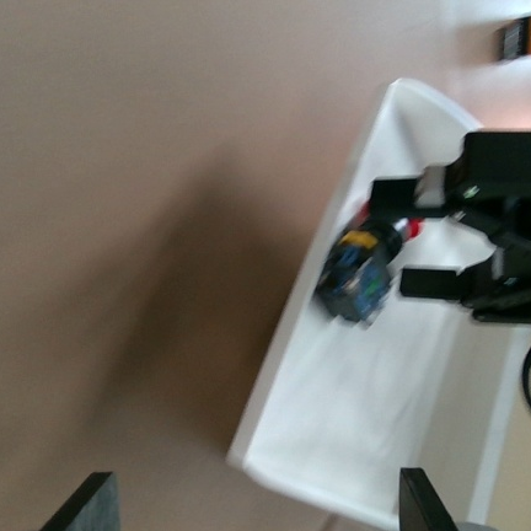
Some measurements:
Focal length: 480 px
(1) In gripper-forward terms, how far away is the button from the tips in inches? Roughly is fine. Digits only.
Solution: 4
(2) In gripper-forward terms, how far away is the drawer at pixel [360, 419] from the tips in inches? Roughly is fine. Digits only.
Solution: 7
(3) Sideways distance, fingertips to the button in inches? Roughly is fine.
Solution: 2 right
(4) Would the gripper have to move left or right to meet the drawer?
Solution: right
